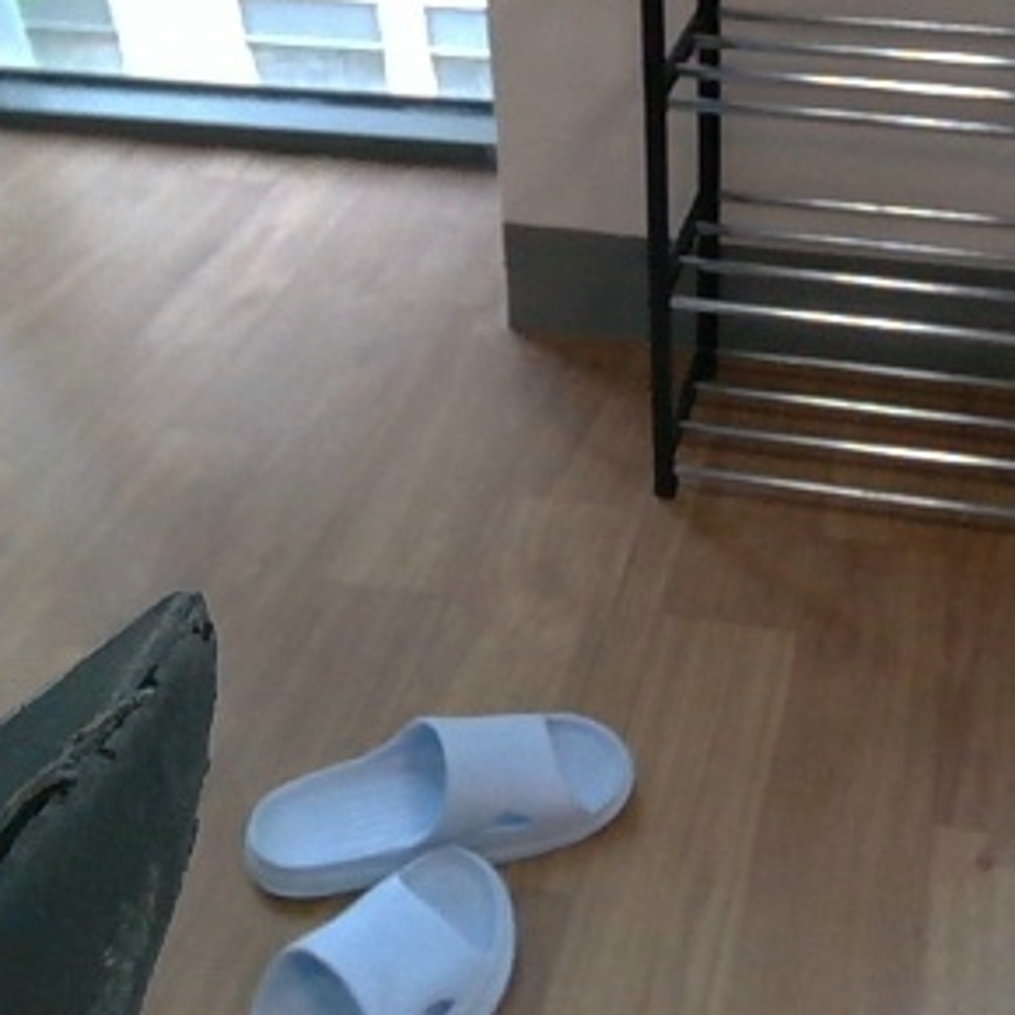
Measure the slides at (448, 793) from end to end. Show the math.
Physical size ≈ 23.2 cm
Endpoints: (245, 832), (631, 759)
Apparent size = √((631 − 245)² + (832 − 759)²) = 393 px
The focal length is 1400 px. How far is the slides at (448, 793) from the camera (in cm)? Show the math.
Distance from the camera = focal length × physical size / apparent size = 1400 × 23.2 / 393 = 82.6 cm
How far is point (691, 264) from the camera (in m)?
1.180
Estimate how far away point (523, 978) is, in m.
0.768
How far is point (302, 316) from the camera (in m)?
1.350
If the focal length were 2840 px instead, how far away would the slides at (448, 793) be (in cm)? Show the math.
Distance from the camera = focal length × physical size / apparent size = 2840 × 23.2 / 393 = 167.7 cm
